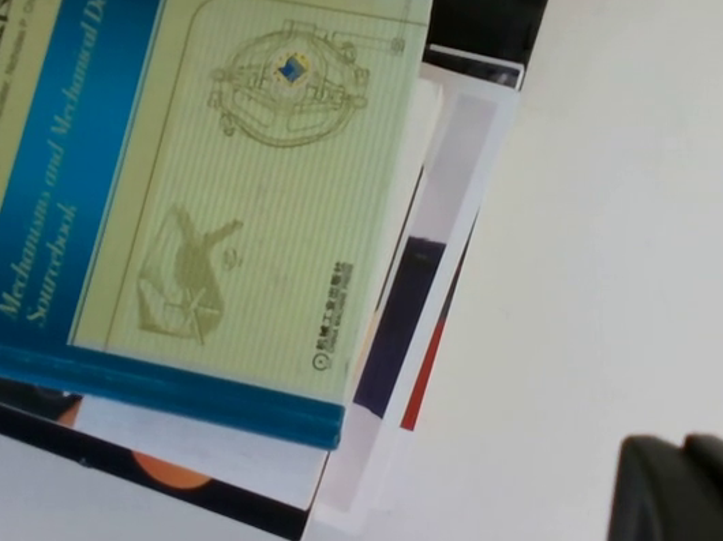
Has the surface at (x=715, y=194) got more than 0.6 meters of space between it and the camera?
No.
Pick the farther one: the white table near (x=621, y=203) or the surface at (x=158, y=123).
Probably the white table near (x=621, y=203).
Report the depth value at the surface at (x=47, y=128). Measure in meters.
The surface at (x=47, y=128) sits about 0.347 meters away.
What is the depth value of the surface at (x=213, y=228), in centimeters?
Depth: 33.6 centimeters.
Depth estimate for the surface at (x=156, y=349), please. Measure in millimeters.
About 329 millimeters from the camera.
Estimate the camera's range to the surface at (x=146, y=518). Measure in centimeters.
I'd say 41.4 centimeters.
